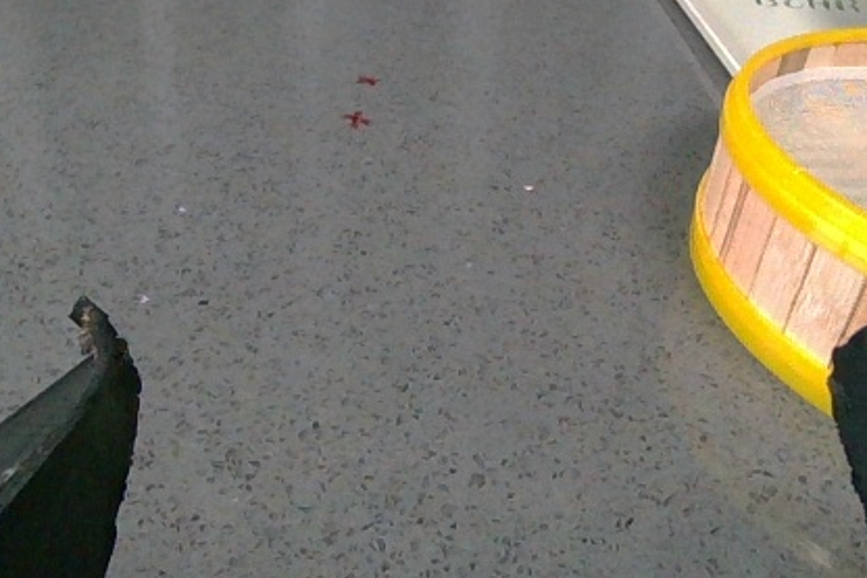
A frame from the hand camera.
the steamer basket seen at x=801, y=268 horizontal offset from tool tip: right by 115 mm
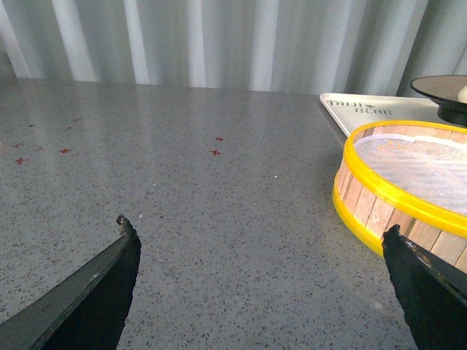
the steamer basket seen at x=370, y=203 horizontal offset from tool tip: right by 114 mm
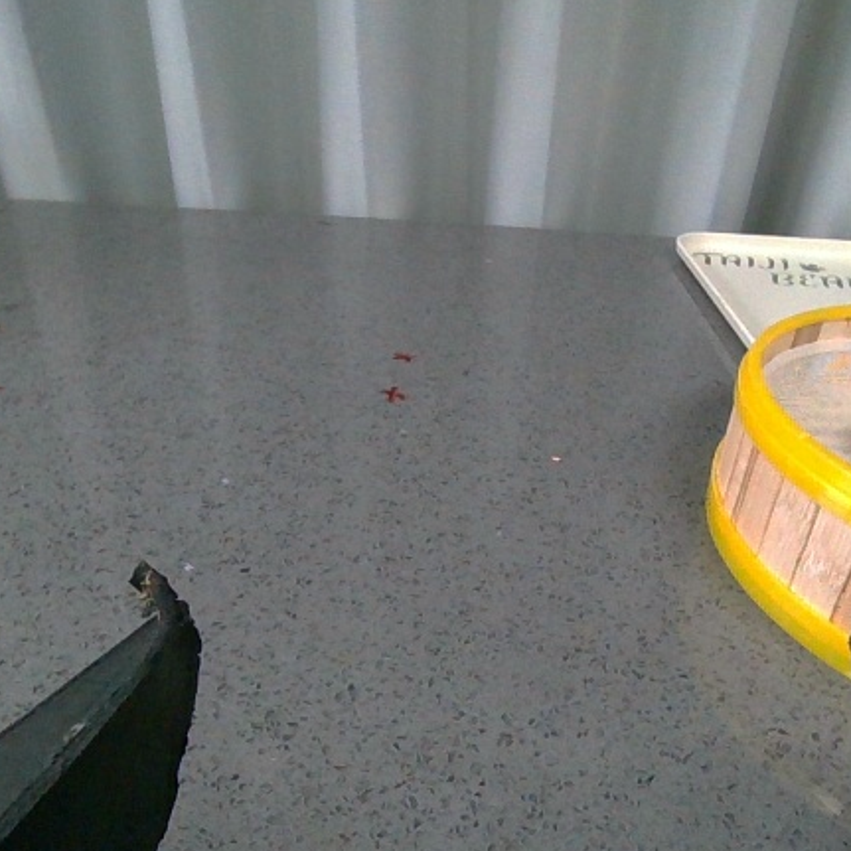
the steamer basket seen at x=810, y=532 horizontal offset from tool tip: right by 110 mm
